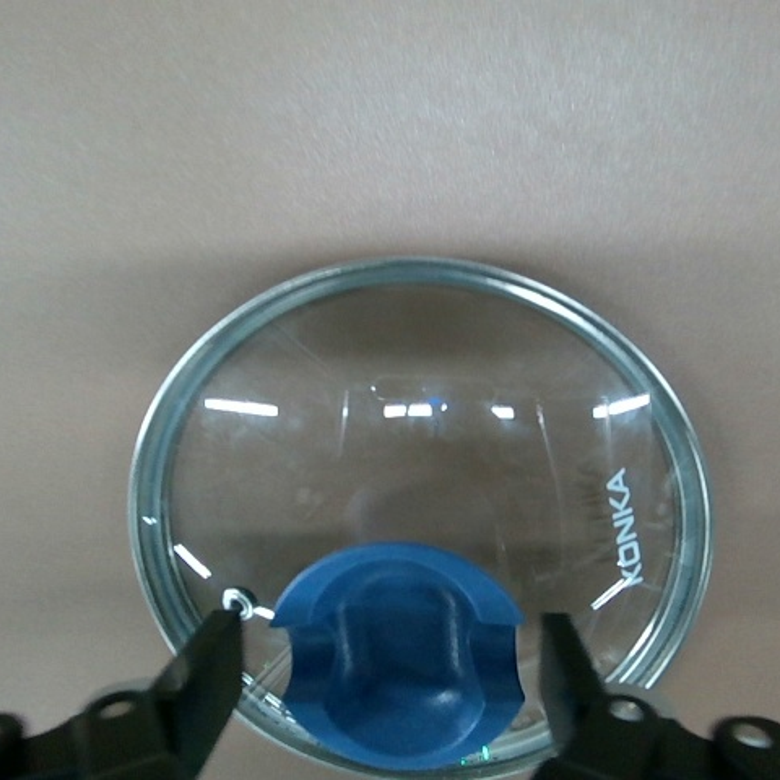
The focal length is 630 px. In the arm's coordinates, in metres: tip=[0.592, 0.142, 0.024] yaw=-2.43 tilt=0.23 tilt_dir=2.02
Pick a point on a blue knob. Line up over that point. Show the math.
Blue knob: pixel (394, 660)
Going straight down, the gripper lands at: (392, 635)
Offset right in the image ≈ 0.003 m
Offset up in the image ≈ 0.004 m
Image right, in the arm's axes = (cos(yaw), sin(yaw)) = (cos(-2.43), sin(-2.43)) = (-0.757, -0.653)
Image up, in the arm's axes = (-sin(yaw), cos(yaw)) = (0.653, -0.757)
Move = offset right × image right + offset up × image up = 0.003 × (-0.757, -0.653) + 0.004 × (0.653, -0.757) = (0.000, -0.005) m
Goal = tip + move = (0.592, 0.142) + (0.000, -0.005) = (0.592, 0.137) m
Distance to move = √(0.000² + (-0.005)²) = 0.005 m
Lined up to begin with (within 0.02 m)? 0.005 < 0.02, so yes
